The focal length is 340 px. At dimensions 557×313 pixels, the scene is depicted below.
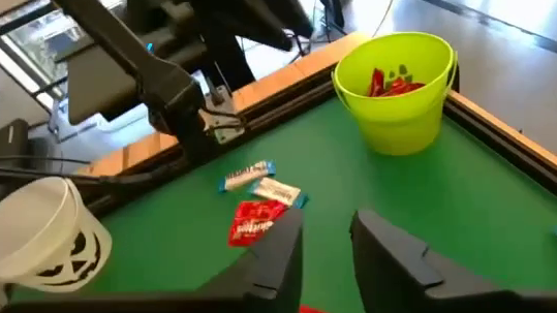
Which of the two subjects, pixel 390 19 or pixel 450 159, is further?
pixel 390 19

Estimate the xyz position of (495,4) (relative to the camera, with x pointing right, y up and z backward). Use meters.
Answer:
(1.468, 1.028, -2.186)

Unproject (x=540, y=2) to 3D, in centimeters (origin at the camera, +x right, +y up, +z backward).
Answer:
(166.6, 97.8, -203.3)

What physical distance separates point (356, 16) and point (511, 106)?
1.54 meters

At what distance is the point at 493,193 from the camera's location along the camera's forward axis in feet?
1.24

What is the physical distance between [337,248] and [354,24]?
2.55m

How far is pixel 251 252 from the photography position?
7.3cm

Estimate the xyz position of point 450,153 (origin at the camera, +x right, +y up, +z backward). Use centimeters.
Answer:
(23.1, 0.4, -43.7)

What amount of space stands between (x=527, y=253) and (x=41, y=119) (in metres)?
3.51

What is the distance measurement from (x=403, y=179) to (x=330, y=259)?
14.5 cm

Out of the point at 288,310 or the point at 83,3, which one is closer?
the point at 288,310

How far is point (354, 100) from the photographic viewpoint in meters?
0.40

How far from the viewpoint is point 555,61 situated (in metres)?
1.65

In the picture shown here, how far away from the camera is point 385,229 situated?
84 millimetres

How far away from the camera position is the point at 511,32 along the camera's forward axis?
192.8 centimetres

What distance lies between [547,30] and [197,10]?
7.628 feet

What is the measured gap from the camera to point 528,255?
31.9cm

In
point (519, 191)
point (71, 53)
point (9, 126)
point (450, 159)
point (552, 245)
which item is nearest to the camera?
point (552, 245)

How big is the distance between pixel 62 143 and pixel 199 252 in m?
2.78

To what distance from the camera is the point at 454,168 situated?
1.372 feet

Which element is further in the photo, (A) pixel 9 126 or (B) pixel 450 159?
(A) pixel 9 126

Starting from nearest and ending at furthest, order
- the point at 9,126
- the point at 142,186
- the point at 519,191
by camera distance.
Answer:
1. the point at 519,191
2. the point at 142,186
3. the point at 9,126

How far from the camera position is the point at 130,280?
1.560 feet
